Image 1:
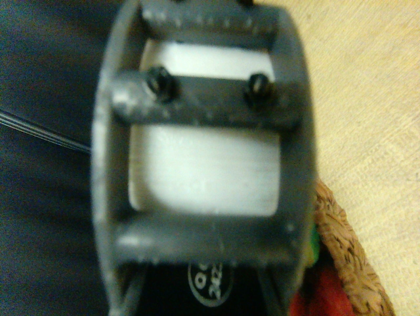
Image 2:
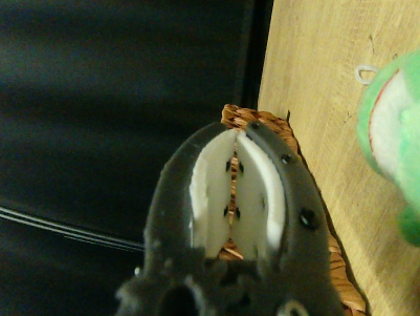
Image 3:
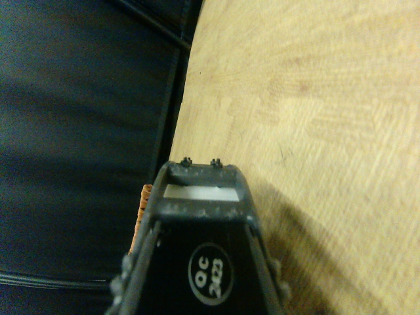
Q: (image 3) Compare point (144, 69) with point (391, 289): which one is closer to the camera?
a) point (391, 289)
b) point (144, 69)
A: a) point (391, 289)
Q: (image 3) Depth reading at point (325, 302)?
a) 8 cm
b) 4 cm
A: a) 8 cm
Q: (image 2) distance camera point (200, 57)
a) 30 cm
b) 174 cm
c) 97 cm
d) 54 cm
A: d) 54 cm
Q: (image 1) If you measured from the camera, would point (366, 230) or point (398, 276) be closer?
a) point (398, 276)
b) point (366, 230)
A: a) point (398, 276)
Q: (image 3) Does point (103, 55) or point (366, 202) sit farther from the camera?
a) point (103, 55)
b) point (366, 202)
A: a) point (103, 55)
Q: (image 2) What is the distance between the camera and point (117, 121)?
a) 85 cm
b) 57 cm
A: b) 57 cm
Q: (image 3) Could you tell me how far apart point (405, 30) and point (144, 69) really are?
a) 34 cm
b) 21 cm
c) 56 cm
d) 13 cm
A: c) 56 cm
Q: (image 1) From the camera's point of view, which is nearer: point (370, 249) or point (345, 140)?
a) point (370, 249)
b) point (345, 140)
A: a) point (370, 249)
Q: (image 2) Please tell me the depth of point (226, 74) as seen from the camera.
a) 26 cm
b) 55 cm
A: b) 55 cm
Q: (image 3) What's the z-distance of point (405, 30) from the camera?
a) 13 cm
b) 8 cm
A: b) 8 cm
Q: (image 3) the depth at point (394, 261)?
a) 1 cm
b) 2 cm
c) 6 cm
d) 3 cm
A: c) 6 cm
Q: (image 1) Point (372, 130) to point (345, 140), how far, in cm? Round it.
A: 2 cm
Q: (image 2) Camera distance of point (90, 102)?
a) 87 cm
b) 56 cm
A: b) 56 cm
